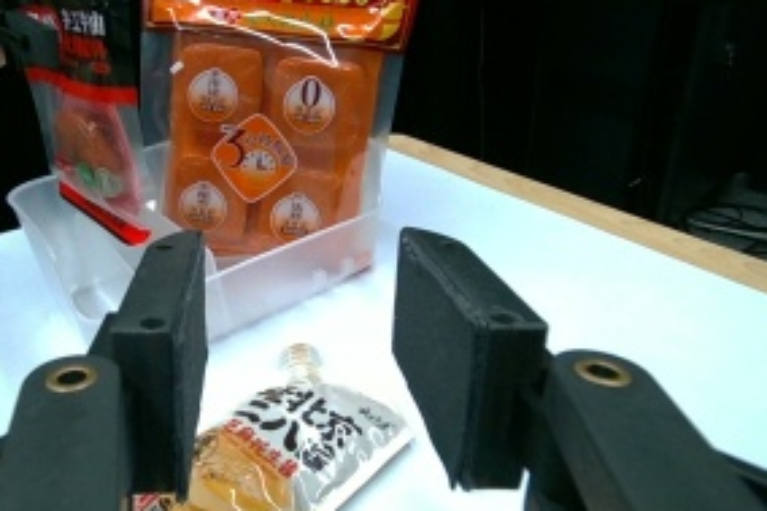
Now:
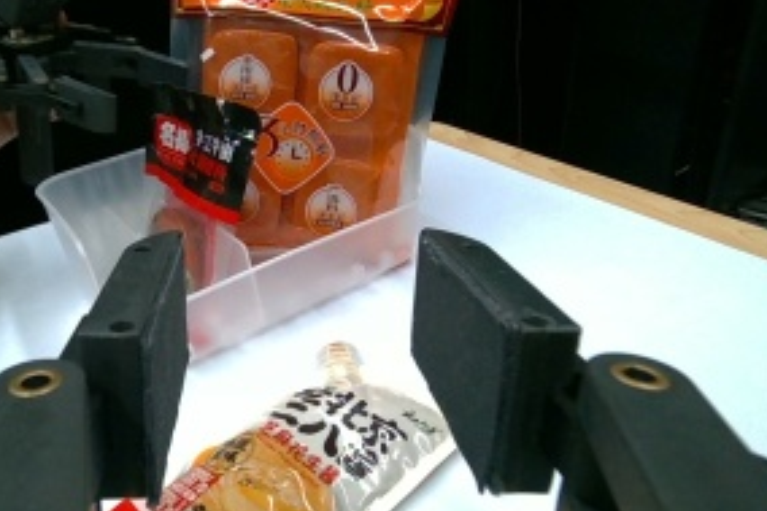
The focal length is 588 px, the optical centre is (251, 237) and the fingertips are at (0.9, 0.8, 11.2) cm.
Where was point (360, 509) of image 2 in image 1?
[317, 499]
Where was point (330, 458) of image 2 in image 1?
[290, 452]
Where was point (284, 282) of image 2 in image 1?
[249, 287]
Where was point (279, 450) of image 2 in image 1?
[241, 445]
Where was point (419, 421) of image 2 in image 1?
[373, 417]
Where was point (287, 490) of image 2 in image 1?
[249, 483]
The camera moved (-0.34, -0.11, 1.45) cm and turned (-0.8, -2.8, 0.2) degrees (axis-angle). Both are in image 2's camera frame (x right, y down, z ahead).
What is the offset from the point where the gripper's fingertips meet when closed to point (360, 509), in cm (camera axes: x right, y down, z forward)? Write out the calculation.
Match in image 1: (317, 499)
Lens distortion: small
Corrected for the turn = (317, 499) rotated by (0.8, 2.8, -0.2) degrees = (347, 491)
Shift in y = 491 - 509 = -18 px
Pixels from centre = 491 - 237 = 254 px
Depth = (focal length × move down - pixels from centre × move ahead) / shift = (588 × (-0.11) - 254 × 1.45) / (-18) = (-64.68 - 368.3) / (-18) = -432.98 / (-18) = 24.1 cm
Right of the camera = (x - centre x) × depth / focal length = (360 - 251) × 24.1 / 588 = 4.5 cm
Down from the camera = (y - centre y) × depth / focal length = (509 - 237) × 24.1 / 588 = 11.1 cm
From the fingertips = (right, down, depth) - fingertips = (4.5, 11.1, 24.1) - (0.9, 0.8, 11.2) = (3.6, 10.3, 12.9) cm
Would closing now pinch that exact spot? no
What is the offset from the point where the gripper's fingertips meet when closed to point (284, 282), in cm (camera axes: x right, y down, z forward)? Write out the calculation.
Match in image 1: (249, 287)
Lens distortion: small
Corrected for the turn = (249, 287) rotated by (0.8, 2.8, -0.2) degrees = (278, 279)
Shift in x = 278 - 284 = -6 px, too small to triangulate
Estimated depth ≈ 35.6 cm
Right of the camera = (x - centre x) × depth / focal length = (284 - 251) × 35.6 / 588 = 2.0 cm
Down from the camera = (y - centre y) × depth / focal length = (282 - 237) × 35.6 / 588 = 2.7 cm
From the fingertips = (right, down, depth) - fingertips = (2.0, 2.7, 35.6) - (0.9, 0.8, 11.2) = (1.1, 1.9, 24.4) cm
Would closing now pinch that exact spot? no
